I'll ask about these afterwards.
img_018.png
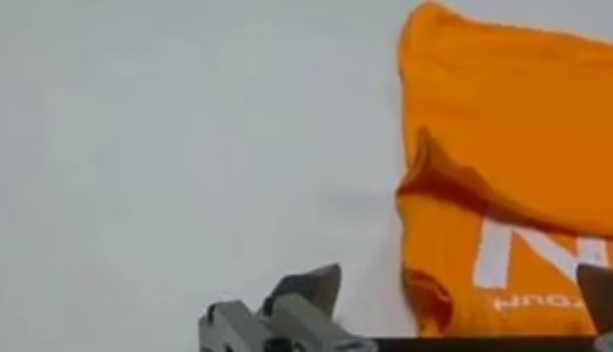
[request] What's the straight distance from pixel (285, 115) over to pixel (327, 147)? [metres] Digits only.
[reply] 0.036
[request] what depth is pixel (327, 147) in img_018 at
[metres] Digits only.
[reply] 0.330
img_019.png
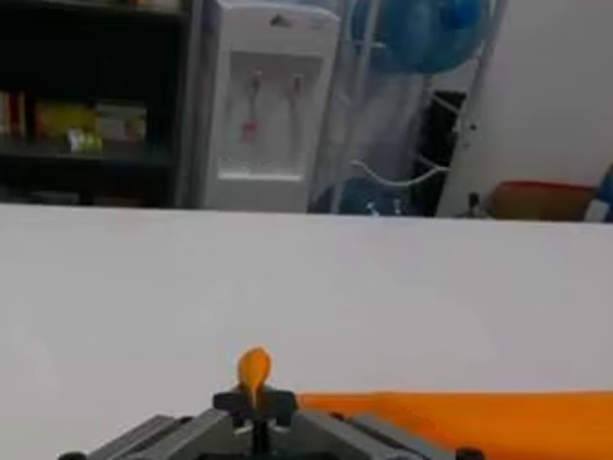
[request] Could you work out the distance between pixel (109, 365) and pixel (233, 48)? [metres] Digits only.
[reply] 1.217
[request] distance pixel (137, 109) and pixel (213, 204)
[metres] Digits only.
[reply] 0.378
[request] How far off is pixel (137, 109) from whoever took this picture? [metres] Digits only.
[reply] 1.707
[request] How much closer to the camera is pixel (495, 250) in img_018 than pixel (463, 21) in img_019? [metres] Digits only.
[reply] 1.215
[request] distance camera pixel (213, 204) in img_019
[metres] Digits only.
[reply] 1.612
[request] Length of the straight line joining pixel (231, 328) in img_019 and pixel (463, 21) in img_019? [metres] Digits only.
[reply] 1.282
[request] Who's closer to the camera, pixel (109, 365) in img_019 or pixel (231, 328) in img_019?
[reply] pixel (109, 365) in img_019
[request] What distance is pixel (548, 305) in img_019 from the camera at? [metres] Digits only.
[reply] 0.519
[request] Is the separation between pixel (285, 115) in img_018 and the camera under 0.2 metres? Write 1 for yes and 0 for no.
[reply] 0
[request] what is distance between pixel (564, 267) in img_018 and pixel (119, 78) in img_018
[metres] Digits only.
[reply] 0.257
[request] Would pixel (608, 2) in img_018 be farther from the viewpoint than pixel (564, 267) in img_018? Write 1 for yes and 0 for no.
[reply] 1
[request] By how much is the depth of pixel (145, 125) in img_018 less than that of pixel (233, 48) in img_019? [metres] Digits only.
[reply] 1.111
